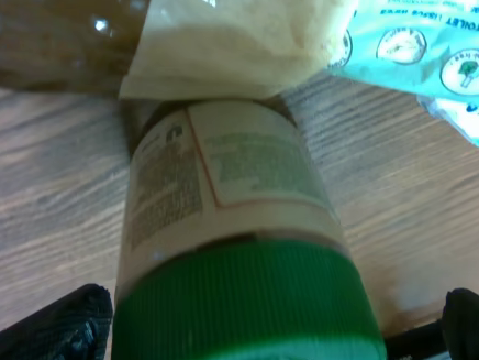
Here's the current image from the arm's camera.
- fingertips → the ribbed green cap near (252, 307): 29 millimetres
